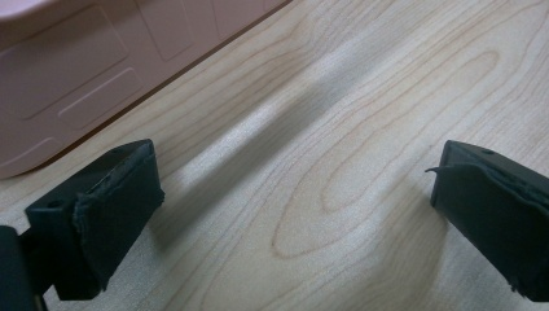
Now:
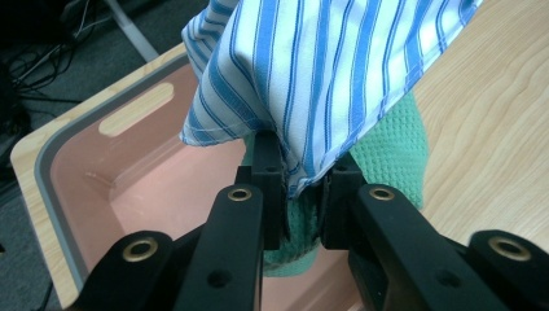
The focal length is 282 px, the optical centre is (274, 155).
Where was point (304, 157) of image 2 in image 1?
moved
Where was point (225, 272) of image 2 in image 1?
on the gripper
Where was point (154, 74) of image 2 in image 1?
out of view
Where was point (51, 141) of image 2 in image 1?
out of view
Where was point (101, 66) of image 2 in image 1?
out of view
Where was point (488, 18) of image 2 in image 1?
out of view
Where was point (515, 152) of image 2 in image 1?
out of view
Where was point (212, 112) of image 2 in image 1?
out of view
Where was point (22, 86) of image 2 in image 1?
out of view
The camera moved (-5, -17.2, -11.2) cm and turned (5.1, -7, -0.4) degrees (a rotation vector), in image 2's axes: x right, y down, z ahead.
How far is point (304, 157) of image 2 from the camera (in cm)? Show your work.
Same point in image 1: it moved, so can't triangulate
Estimated depth ≈ 8.5 cm
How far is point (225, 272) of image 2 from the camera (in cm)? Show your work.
Same point in image 1: it moves with the camera, so can't triangulate
Estimated depth ≈ 5.3 cm
